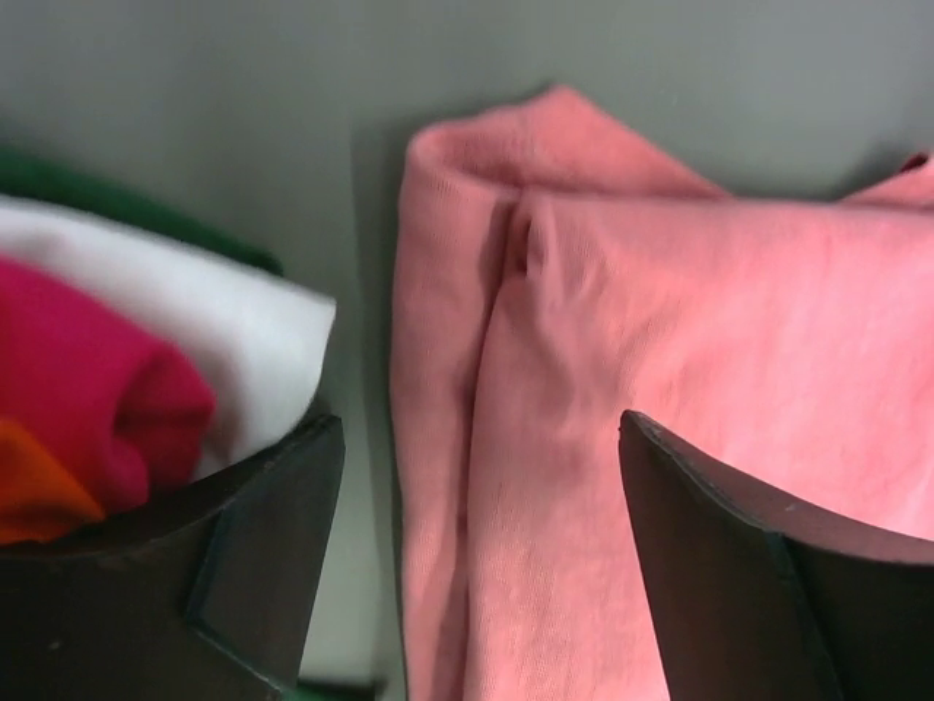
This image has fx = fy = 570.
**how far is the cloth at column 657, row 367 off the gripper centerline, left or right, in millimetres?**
right 47 mm

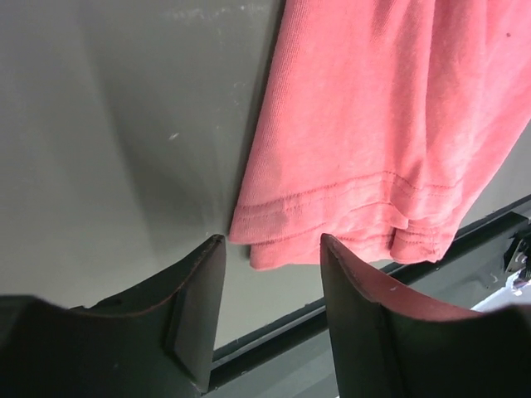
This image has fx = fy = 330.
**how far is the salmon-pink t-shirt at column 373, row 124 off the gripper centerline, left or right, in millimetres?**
right 52 mm

